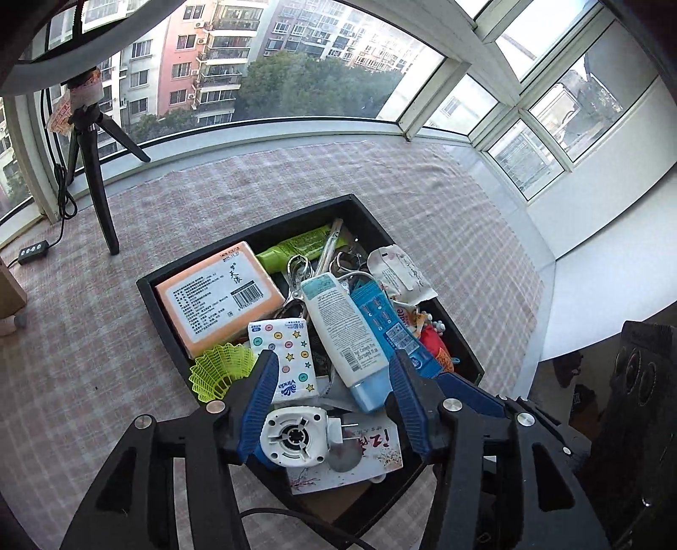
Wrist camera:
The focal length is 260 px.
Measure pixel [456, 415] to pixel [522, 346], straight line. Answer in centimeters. around 62.9 centimeters
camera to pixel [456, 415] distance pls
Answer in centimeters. around 7.0 centimeters
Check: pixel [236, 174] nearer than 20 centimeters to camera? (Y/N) N
